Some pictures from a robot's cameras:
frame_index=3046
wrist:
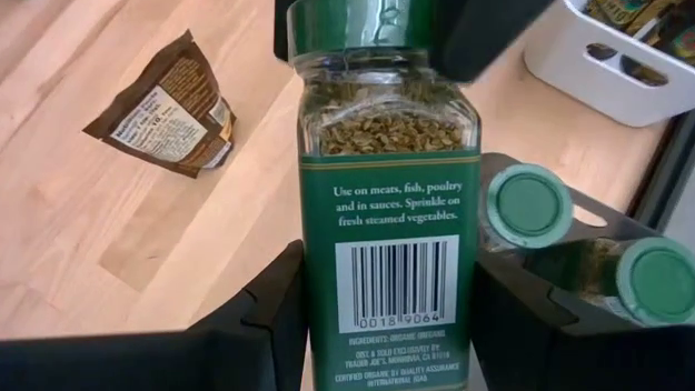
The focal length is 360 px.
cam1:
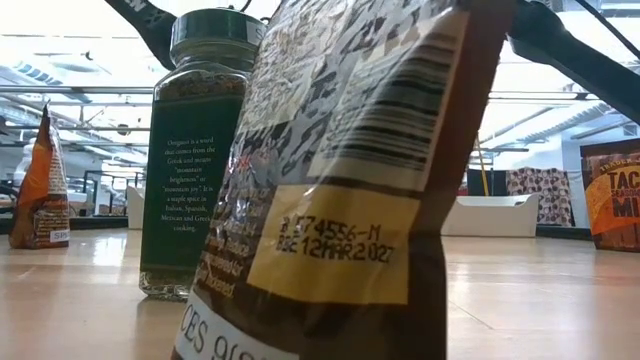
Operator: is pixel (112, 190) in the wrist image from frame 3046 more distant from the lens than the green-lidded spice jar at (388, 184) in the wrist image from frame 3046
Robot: yes
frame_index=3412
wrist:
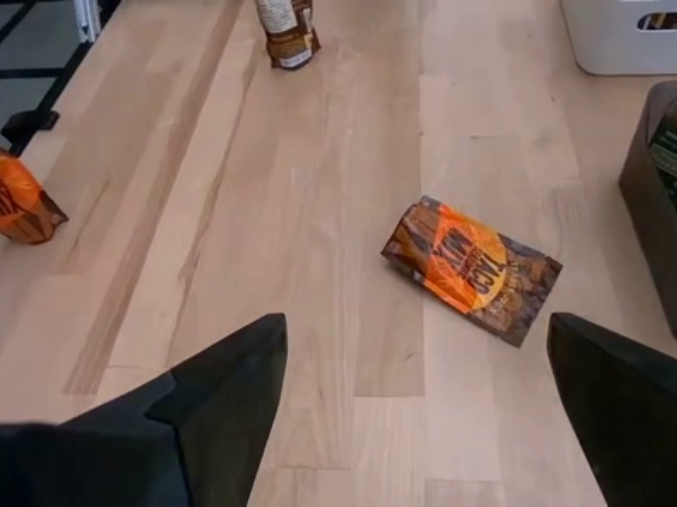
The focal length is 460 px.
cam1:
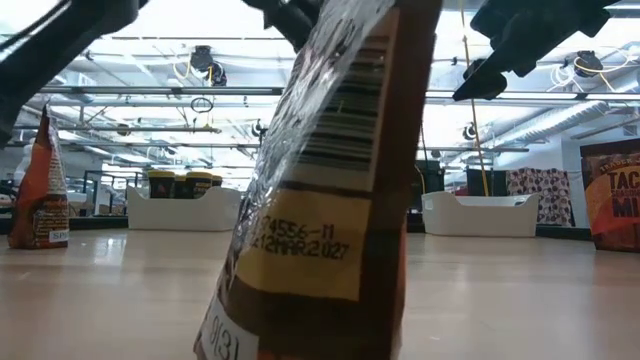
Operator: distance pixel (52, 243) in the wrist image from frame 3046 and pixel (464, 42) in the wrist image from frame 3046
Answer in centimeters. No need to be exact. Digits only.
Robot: 37
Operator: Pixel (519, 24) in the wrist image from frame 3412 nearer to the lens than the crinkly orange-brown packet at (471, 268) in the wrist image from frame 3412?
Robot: no
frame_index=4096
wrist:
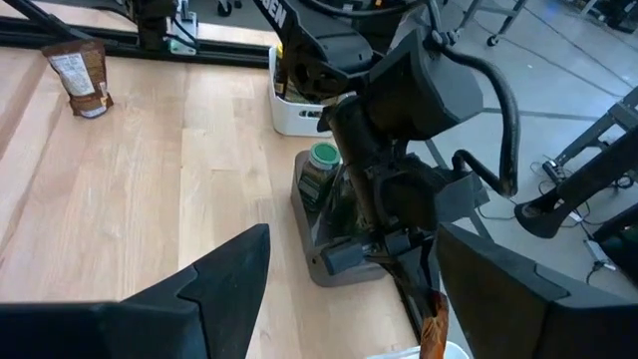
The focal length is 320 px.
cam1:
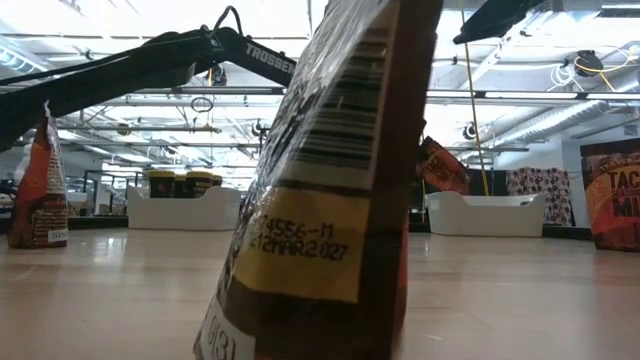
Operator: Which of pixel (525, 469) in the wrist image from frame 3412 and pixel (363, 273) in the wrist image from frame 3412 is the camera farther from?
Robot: pixel (363, 273) in the wrist image from frame 3412
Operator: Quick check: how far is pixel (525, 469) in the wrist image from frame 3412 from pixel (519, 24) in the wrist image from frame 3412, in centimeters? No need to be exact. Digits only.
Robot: 48
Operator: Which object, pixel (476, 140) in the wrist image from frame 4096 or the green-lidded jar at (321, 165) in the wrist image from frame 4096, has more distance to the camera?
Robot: pixel (476, 140) in the wrist image from frame 4096
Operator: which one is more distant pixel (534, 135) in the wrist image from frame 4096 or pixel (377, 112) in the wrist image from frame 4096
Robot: pixel (534, 135) in the wrist image from frame 4096
